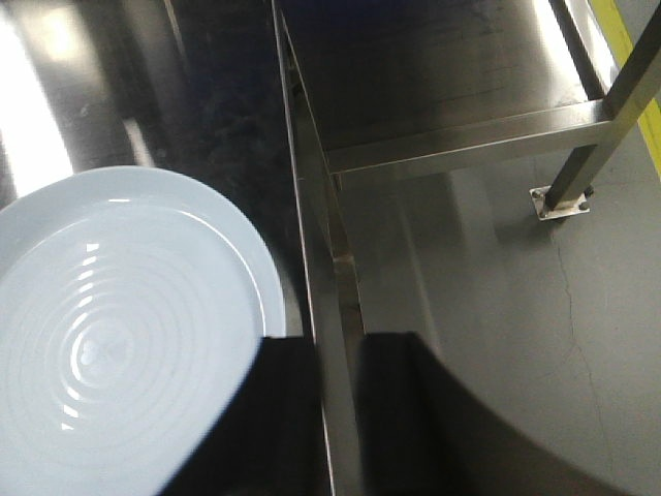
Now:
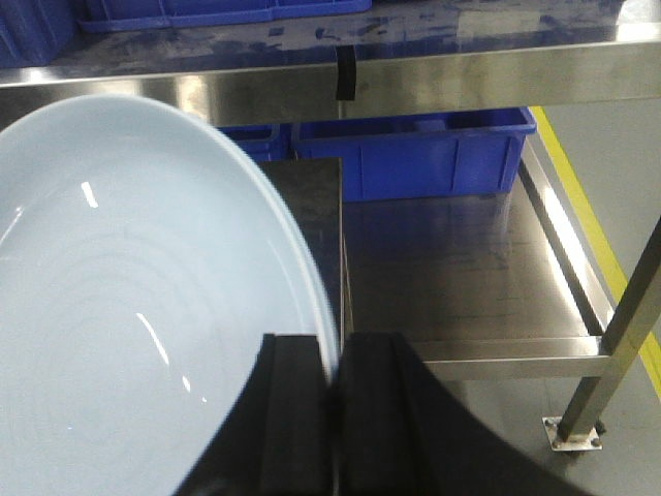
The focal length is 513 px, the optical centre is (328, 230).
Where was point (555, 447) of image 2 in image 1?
[542, 217]
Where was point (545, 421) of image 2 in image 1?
[533, 192]
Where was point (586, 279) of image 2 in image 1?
[586, 33]
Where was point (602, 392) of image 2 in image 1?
[597, 159]
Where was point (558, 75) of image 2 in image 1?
out of view
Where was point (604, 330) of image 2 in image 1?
[606, 92]
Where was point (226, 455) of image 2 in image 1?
on the gripper
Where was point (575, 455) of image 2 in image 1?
[562, 220]
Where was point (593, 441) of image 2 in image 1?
[581, 205]
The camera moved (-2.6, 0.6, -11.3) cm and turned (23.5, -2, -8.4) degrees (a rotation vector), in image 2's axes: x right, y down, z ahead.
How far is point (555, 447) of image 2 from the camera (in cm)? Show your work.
Match in image 1: (542, 217)
Lens distortion: small
Corrected for the turn = (542, 217) rotated by (-23.5, 2, 8.4) degrees = (568, 477)
Shift in y = 477 - 447 = 30 px
Pixels from centre = 477 - 230 = 247 px
Depth = (focal length · move down - pixels from centre · move ahead) / shift = (513 · 0.6 - 247 · (-11.3)) / 30 = (307.8 - (-2791.1)) / 30 = 3098.9 / 30 = 103.3 cm
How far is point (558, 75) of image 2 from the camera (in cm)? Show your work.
Match in image 1: out of view, so can't triangulate
Estimated depth ≈ 47.9 cm
